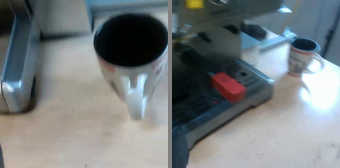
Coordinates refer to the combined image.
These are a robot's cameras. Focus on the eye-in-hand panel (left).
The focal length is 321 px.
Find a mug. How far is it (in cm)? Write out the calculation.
Pixel: (131, 57)
Edge pixels: (126, 104), (133, 13)
Size in the image = sqrt((133 - 126)^2 + (104 - 13)^2) = 91 px
Real size ≈ 10.7 cm
Distance from the camera = focal length * real size / size in the image = 321 * 10.7 / 91 = 37.7 cm
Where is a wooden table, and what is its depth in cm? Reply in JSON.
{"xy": [73, 141], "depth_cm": 40.8}
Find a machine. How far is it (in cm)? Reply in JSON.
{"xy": [18, 73], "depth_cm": 41.8}
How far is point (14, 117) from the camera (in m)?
0.44
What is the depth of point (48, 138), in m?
0.42
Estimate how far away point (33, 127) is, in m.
0.43
